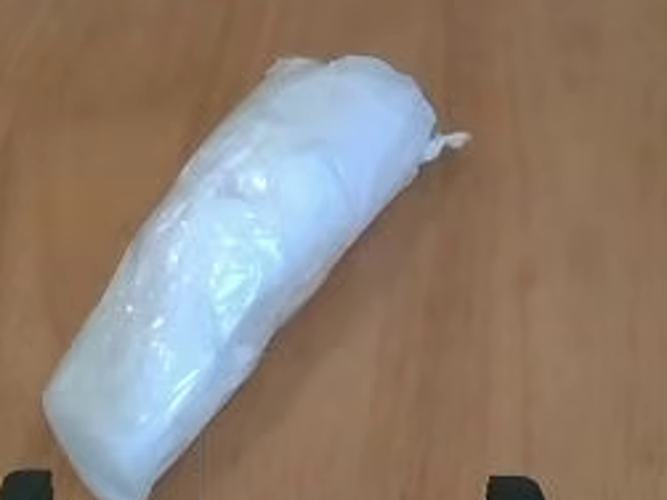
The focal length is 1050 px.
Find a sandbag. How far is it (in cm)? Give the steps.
Pixel: (243, 275)
Endpoints: (64, 445), (398, 70)
Span in the image = sqrt((398 - 64)^2 + (445 - 70)^2) = 502 px
True span: about 13.4 cm
Distance = focal length * true span / span in the image = 1050 * 13.4 / 502 = 28.0 cm
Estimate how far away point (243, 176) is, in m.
0.269
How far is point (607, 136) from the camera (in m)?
0.289
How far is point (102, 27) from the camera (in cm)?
41.4
